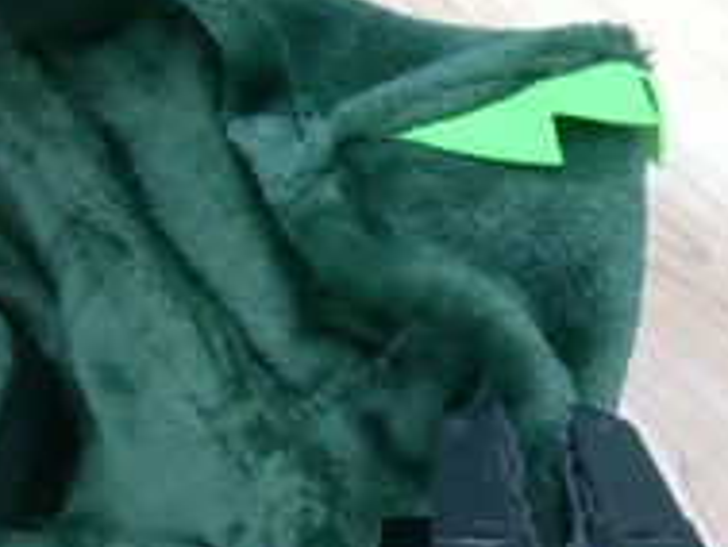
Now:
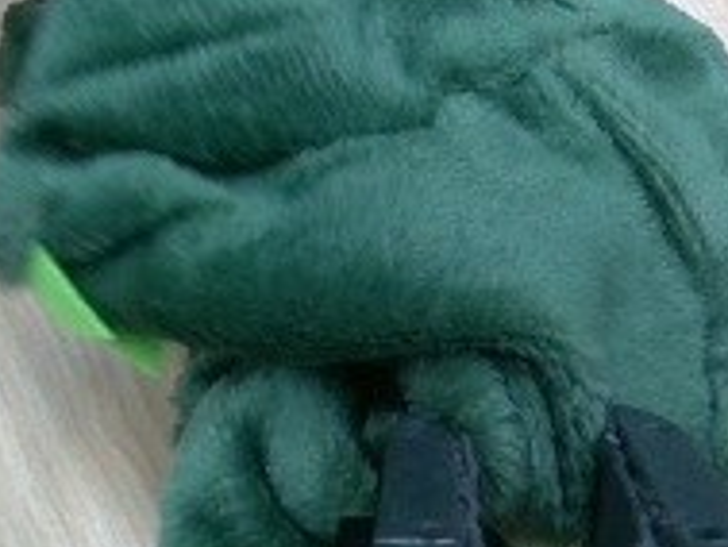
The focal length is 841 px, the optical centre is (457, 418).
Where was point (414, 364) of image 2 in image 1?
moved
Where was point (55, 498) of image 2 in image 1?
out of view
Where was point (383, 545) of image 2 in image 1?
on the gripper
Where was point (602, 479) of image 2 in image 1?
on the gripper
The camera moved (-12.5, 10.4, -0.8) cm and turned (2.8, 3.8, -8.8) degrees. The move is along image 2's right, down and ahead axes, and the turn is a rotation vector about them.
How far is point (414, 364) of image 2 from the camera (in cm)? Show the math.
Same point in image 1: it moved, so can't triangulate
Depth by eye ≈ 9.5 cm
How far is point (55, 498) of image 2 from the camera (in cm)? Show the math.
Same point in image 1: out of view, so can't triangulate
Depth by eye ≈ 14.4 cm
